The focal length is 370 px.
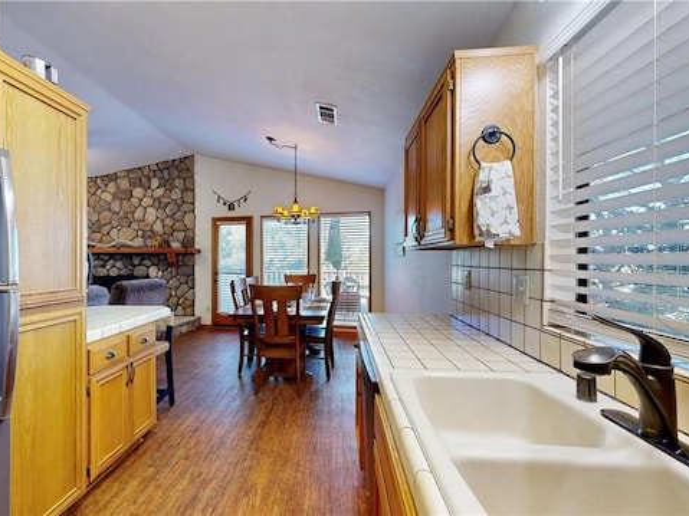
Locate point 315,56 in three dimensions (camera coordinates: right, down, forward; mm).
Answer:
(-192, -1260, 2311)

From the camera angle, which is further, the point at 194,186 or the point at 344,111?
the point at 194,186

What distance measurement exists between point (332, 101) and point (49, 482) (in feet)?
9.54

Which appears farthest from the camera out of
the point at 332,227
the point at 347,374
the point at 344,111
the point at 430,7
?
the point at 332,227

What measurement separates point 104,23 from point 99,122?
8.52ft

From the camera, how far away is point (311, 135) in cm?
403

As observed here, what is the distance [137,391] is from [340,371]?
2234 millimetres

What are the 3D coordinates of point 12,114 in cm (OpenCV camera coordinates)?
(-123, -53, 124)

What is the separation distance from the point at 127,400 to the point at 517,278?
211 centimetres

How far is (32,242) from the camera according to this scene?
52.4 inches

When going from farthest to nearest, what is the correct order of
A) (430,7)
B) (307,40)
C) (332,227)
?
(332,227), (307,40), (430,7)

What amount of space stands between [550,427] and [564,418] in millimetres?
65

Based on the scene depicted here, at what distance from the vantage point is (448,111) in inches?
58.0

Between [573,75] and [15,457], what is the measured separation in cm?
238

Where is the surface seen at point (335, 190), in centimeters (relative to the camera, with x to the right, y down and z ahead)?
(-18, -114, 629)

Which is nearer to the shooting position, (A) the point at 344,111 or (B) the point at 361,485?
(B) the point at 361,485

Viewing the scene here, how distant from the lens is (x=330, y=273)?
20.7 ft

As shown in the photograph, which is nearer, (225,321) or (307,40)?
(307,40)

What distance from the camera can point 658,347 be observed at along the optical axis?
786 millimetres

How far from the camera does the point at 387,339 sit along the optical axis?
163 centimetres

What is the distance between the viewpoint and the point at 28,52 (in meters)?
3.00

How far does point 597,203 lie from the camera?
1.20 metres

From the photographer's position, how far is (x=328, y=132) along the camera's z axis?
12.5ft
